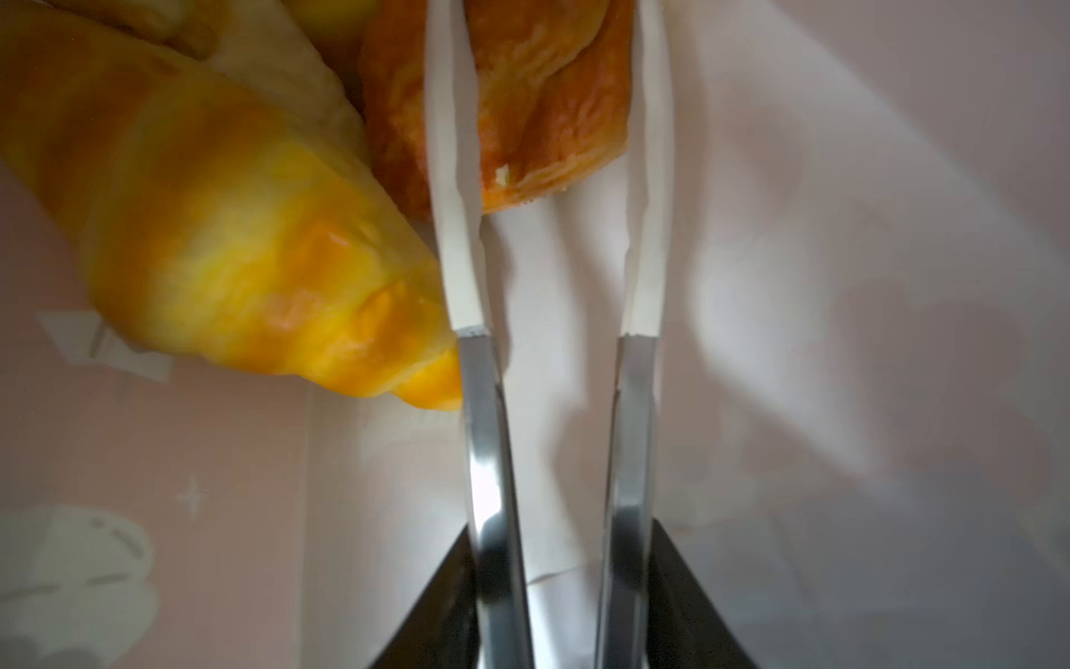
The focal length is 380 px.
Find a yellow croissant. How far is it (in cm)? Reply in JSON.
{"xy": [254, 258], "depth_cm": 8.9}
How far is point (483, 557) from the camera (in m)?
0.074
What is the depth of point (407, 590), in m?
0.180
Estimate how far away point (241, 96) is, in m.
0.093
